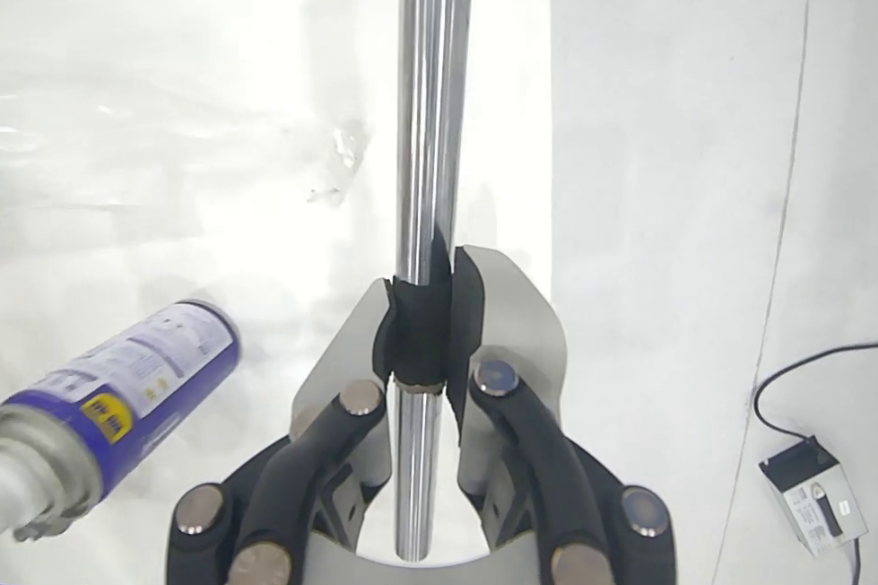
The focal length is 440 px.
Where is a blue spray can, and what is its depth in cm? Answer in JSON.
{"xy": [56, 447], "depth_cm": 12.4}
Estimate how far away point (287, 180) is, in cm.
18.8
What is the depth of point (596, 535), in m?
0.061
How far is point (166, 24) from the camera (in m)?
0.173
